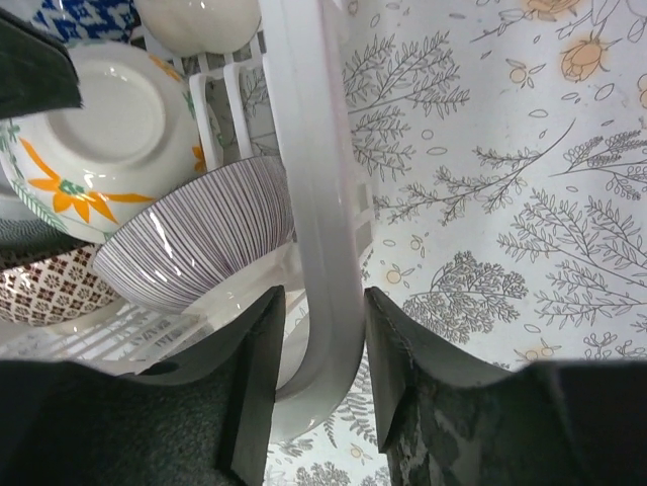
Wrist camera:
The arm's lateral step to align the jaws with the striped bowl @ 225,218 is four centimetres left.
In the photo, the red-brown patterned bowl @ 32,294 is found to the left of the gripper.
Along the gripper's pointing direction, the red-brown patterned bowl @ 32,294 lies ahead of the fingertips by four centimetres.
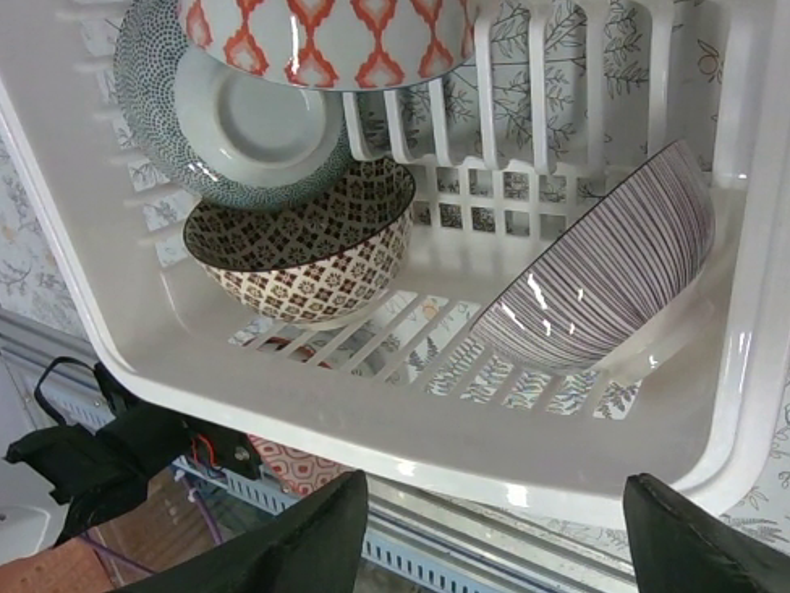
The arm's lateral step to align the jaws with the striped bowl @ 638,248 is five centimetres right.
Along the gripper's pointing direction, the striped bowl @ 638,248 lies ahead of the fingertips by nine centimetres.
